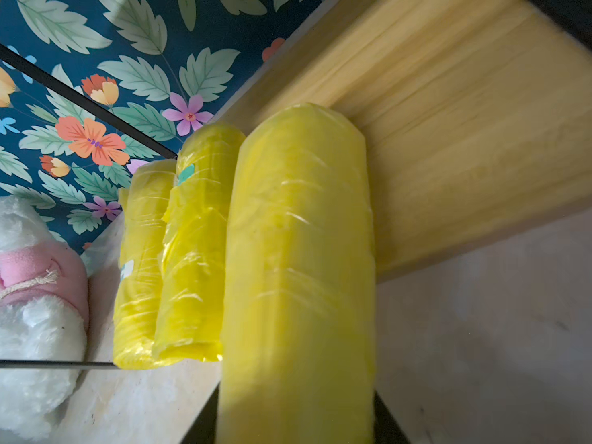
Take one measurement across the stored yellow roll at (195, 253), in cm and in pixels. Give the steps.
Physical span ≈ 13.6 cm
Opposite edges: (185, 357), (209, 125)
Span in pixels = √((209 - 185)² + (357 - 125)²) = 233 px
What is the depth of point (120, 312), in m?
0.159
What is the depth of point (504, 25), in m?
0.117
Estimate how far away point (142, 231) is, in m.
0.186
